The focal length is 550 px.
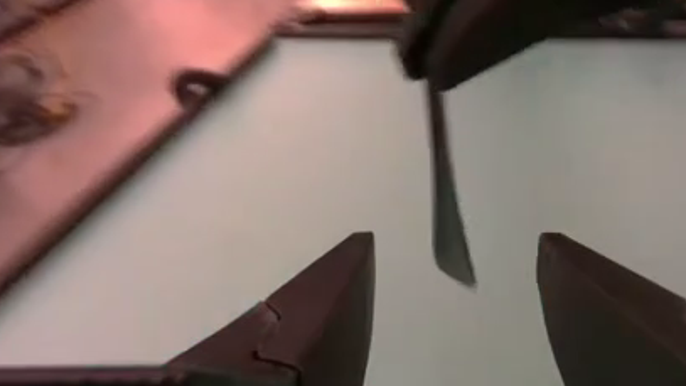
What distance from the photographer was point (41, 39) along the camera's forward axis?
371.8cm

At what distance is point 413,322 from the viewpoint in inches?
15.44

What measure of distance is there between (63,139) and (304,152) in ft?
8.011

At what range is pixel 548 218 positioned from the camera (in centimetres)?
42.8

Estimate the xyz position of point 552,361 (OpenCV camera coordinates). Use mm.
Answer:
(134, 108, 341)

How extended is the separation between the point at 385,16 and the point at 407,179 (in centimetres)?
35.2

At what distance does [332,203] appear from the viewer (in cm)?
51.5

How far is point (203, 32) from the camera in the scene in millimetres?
3289

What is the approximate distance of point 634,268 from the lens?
372mm

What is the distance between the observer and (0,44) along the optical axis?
3.518m

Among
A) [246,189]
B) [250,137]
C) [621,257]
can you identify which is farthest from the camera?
[250,137]

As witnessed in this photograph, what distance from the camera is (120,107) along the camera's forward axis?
279.7cm

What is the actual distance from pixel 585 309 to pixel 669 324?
0.016 meters

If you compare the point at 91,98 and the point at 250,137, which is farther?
the point at 91,98

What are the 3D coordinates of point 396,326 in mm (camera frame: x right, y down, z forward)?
(40, 95, 395)

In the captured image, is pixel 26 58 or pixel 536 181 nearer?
pixel 536 181

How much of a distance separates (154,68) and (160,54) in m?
0.165

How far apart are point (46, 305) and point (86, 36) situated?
363.1 cm

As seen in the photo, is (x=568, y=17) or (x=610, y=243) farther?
(x=610, y=243)

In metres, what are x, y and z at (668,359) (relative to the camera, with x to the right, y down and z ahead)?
(0.037, 0.019, 0.059)

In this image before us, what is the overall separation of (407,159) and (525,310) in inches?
8.15

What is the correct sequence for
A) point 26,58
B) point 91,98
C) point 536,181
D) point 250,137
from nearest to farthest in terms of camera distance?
1. point 536,181
2. point 250,137
3. point 91,98
4. point 26,58

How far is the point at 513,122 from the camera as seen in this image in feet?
1.742
